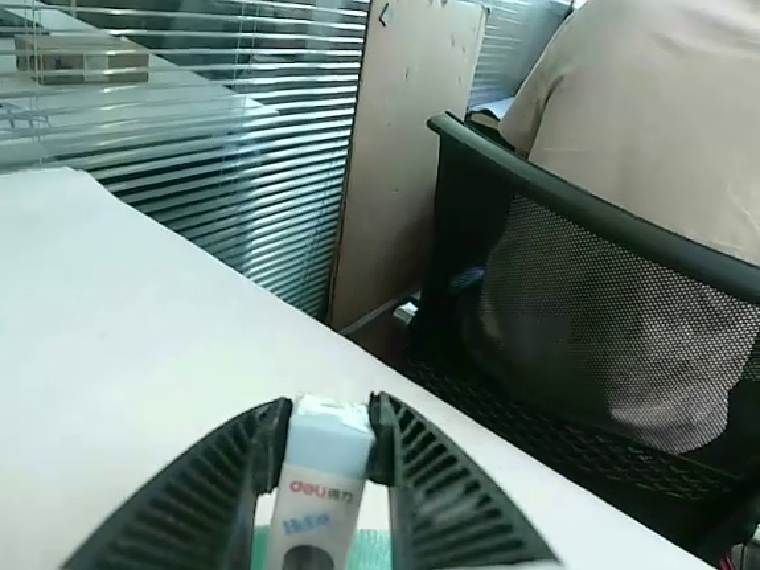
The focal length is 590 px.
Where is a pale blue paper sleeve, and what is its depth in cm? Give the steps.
Pixel: (317, 524)
Endpoints: (272, 512), (356, 528)
Apparent span = sqrt((356 - 272)^2 + (528 - 512)^2) = 86 px
Physical span ≈ 1.8 cm
Depth = focal length * physical span / apparent span = 590 * 1.8 / 86 = 12.3 cm
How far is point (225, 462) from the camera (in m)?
0.108
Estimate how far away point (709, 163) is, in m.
0.679
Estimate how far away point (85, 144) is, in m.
0.799
